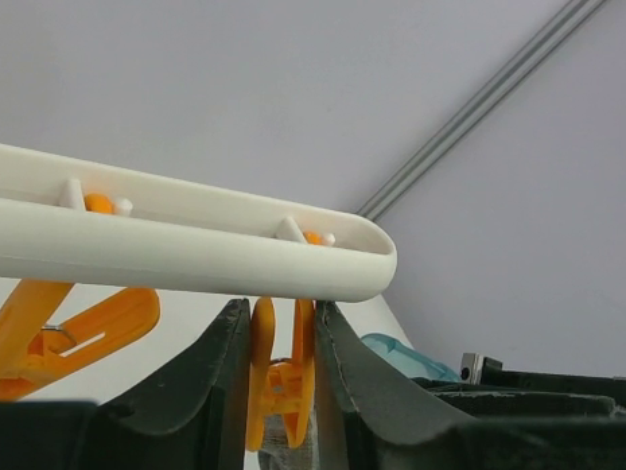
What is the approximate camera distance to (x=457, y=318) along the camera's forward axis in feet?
3.05

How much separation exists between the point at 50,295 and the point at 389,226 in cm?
94.1

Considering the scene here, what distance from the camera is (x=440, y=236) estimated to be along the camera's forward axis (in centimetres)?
95.7

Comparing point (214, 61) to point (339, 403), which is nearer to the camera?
point (339, 403)

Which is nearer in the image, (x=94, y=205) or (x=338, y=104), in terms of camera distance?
(x=94, y=205)

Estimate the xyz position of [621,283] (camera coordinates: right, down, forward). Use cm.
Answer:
(43.3, 6.9, 76.4)

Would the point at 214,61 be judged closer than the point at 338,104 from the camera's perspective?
Yes

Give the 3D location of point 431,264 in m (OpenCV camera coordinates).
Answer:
(0.213, 0.054, 0.968)

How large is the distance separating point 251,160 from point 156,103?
19.5 centimetres

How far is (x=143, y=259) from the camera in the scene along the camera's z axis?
9.9cm

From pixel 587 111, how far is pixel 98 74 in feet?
2.23

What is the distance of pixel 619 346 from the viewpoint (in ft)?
2.50

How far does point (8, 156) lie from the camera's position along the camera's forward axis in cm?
9.8

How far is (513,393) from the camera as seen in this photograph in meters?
0.19

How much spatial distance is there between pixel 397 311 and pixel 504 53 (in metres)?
0.48

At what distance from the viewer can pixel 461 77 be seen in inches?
32.24

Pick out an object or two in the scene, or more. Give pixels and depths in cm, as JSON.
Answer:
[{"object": "orange clip", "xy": [280, 375], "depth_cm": 14.5}]

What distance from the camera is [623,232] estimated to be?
0.76 meters
